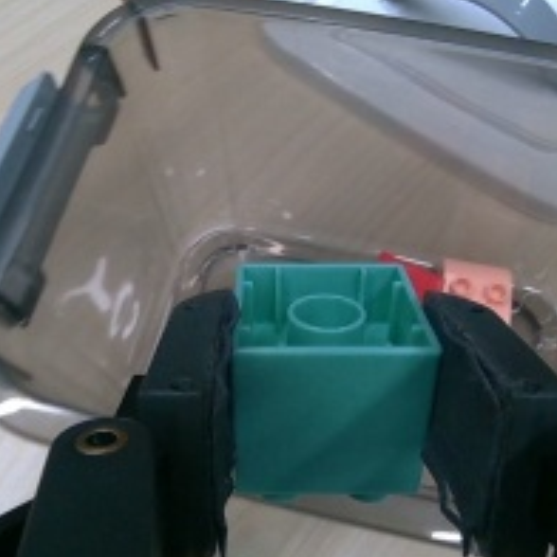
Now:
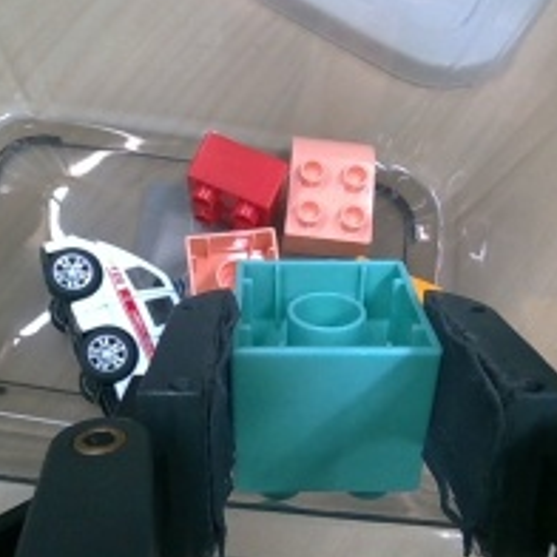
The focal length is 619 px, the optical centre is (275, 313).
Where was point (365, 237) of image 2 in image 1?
hidden
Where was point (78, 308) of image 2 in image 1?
hidden
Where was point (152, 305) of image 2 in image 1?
hidden
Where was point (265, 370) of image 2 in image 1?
moved
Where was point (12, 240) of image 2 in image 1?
hidden
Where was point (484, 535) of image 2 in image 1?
on the gripper
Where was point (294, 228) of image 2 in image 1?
hidden
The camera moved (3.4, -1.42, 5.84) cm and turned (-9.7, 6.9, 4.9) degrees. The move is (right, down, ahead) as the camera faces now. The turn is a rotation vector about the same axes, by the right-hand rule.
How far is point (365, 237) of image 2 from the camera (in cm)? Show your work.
Same point in image 1: hidden, so can't triangulate
Depth by eye ≈ 22.7 cm
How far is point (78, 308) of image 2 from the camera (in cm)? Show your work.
Same point in image 1: hidden, so can't triangulate
Depth by eye ≈ 18.8 cm
